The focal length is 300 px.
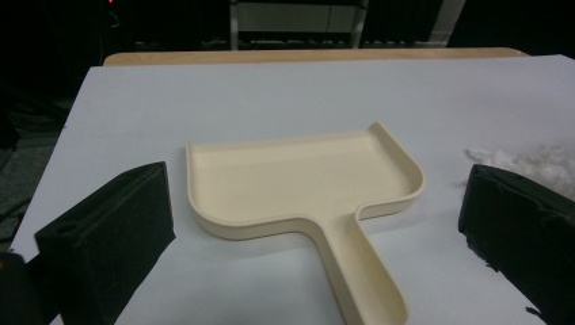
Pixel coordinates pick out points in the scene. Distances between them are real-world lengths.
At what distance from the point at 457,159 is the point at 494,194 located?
0.223 metres

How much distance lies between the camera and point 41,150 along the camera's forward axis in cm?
110.6

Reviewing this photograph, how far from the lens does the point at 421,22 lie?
7.530ft

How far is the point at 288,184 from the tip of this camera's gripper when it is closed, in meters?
0.113

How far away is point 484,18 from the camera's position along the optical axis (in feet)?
4.189

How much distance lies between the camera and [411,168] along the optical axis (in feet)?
0.782

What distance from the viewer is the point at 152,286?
0.160m

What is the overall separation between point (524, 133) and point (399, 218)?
222 mm

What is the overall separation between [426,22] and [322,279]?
8.734 feet

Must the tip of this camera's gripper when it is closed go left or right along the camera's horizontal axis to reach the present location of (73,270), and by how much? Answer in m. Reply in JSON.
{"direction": "left", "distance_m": 0.050}

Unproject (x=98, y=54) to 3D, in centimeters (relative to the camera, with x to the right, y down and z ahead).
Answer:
(-77.2, -44.2, 119.1)

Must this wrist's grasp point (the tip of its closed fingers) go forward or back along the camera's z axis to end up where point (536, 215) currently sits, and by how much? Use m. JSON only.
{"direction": "back", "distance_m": 0.048}

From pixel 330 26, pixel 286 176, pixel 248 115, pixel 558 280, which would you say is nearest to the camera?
pixel 558 280

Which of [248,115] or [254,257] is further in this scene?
[248,115]

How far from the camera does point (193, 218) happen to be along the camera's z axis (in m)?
0.197

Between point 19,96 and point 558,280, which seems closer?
point 558,280

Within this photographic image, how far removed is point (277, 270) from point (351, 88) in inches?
10.36

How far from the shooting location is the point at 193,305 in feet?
0.506

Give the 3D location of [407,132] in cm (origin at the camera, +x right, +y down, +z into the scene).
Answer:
(12.3, -3.2, 30.3)

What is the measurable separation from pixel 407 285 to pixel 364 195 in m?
0.071

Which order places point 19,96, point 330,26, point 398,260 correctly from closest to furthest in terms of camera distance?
point 398,260
point 19,96
point 330,26

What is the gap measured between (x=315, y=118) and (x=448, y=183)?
0.137m

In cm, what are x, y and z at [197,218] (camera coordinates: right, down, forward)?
(-5.7, 3.5, 18.6)

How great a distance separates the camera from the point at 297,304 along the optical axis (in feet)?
0.524

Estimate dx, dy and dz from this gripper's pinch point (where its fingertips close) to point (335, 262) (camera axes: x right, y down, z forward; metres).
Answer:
(0.017, 0.048, 0.049)

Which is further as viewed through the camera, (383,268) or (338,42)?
(338,42)

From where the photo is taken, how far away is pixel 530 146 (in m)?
0.301
